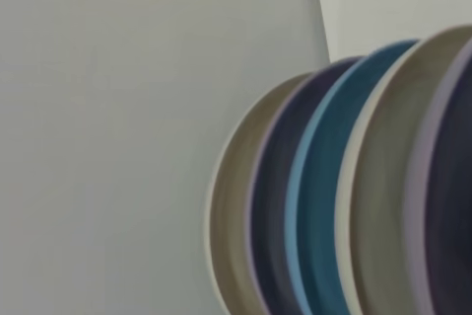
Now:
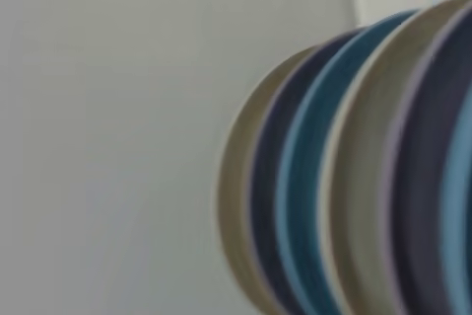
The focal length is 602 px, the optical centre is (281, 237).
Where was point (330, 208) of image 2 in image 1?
[350, 226]
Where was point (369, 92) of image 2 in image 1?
[387, 110]
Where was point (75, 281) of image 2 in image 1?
[42, 312]
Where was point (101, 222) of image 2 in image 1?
[73, 248]
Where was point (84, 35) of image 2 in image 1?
[64, 50]
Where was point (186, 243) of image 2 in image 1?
[163, 272]
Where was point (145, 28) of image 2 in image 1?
[127, 48]
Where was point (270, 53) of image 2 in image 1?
[250, 83]
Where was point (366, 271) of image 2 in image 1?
[385, 291]
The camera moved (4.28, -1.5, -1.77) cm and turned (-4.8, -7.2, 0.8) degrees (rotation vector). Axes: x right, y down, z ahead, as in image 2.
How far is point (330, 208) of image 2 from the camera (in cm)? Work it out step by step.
Same point in image 1: (350, 226)
Lens distortion: small
Without the rotation = (350, 226) rotated by (4.8, 7.2, -0.8) degrees = (428, 173)
Parallax in x = 428 − 330 = 98 px
Pixels from centre = 428 − 281 = 147 px
Depth = (focal length × move right − pixels from centre × move ahead) / parallax = (602 × 4.28 − 147 × (-1.77)) / 98 = (2576.56 − (-260.19)) / 98 = 2836.75 / 98 = 28.9 cm
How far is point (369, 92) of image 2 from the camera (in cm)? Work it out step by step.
Same point in image 1: (387, 110)
Lens distortion: small
Without the rotation = (387, 110) rotated by (4.8, 7.2, -0.8) degrees = (468, 49)
Parallax in x = 468 − 369 = 99 px
Pixels from centre = 468 − 281 = 187 px
Depth = (focal length × move right − pixels from centre × move ahead) / parallax = (602 × 4.28 − 187 × (-1.77)) / 99 = (2576.56 − (-330.99)) / 99 = 2907.55 / 99 = 29.4 cm
